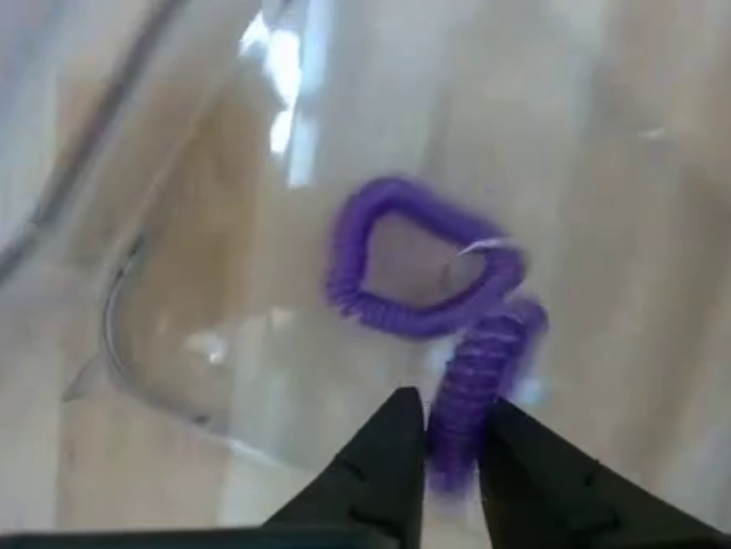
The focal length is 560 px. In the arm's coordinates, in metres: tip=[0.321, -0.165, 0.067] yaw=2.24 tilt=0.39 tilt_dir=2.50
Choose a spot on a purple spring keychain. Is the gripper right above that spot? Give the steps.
Purple spring keychain: pixel (473, 391)
Going straight down, the gripper lands at: (363, 335)
Gap right in the picture ≈ -0.002 m
Gap up in the picture ≈ 0.008 m, ignoring height (the point only appears below the landing spot because of the viewpoint)
Picture right, in the arm's axes = (cos(yaw), sin(yaw)) = (cos(2.24), sin(2.24)) = (-0.620, 0.784)
Picture up, in the arm's axes = (-sin(yaw), cos(yaw)) = (-0.784, -0.620)
Move = gap right * picture right + gap up * picture up = -0.002 * (-0.620, 0.784) + 0.008 * (-0.784, -0.620) = (-0.005, -0.007) m
Target = tip + move = (0.321, -0.165) + (-0.005, -0.007) = (0.316, -0.172) m
Distance to move = sqrt((-0.005)^2 + (-0.007)^2) = 0.009 m
Lined up (within 0.02 m)? 0.009 < 0.02, so yes
